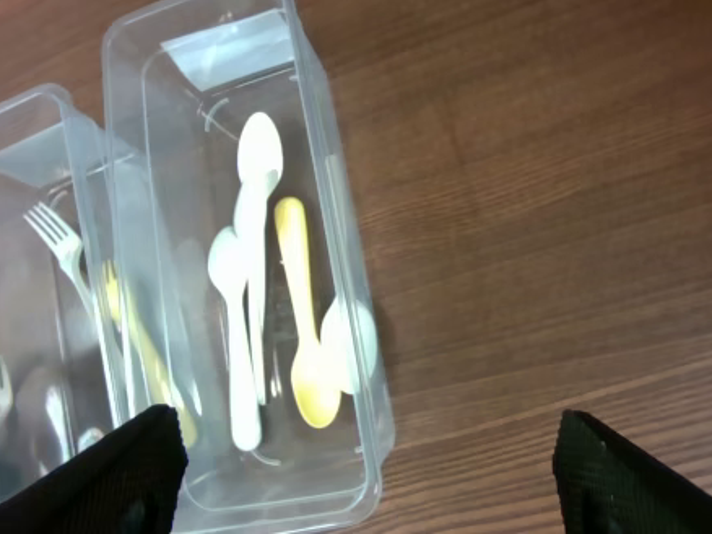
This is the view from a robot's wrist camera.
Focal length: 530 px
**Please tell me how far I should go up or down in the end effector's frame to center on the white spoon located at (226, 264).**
10.8 centimetres down

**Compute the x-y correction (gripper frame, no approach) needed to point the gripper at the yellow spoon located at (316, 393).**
3.5 centimetres left; 16.6 centimetres down

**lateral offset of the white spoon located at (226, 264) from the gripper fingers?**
10.6 centimetres left

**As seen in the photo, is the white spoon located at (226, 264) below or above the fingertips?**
above

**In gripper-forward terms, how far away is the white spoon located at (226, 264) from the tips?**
27.4 centimetres

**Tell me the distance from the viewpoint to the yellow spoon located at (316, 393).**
34.8 centimetres

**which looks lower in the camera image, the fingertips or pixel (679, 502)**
pixel (679, 502)

